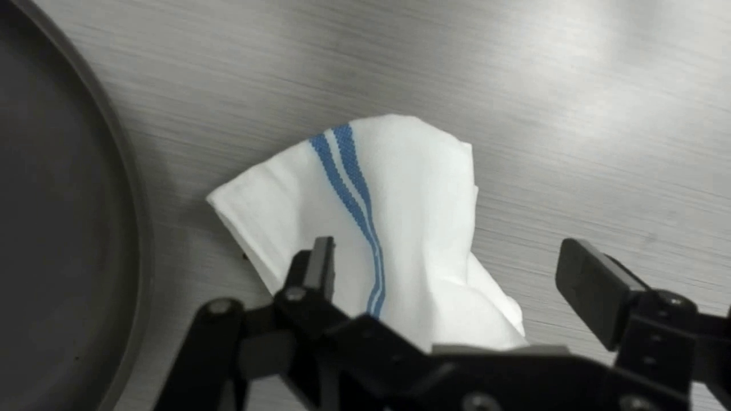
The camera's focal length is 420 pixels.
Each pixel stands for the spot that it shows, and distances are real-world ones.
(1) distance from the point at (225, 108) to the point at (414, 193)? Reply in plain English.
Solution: The point at (414, 193) lies at a distance from the point at (225, 108) of about 12 centimetres.
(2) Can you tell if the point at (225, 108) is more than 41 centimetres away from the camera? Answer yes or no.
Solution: no
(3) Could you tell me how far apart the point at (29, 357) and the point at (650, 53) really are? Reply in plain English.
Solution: Straight-line distance, the point at (29, 357) to the point at (650, 53): 43 centimetres.
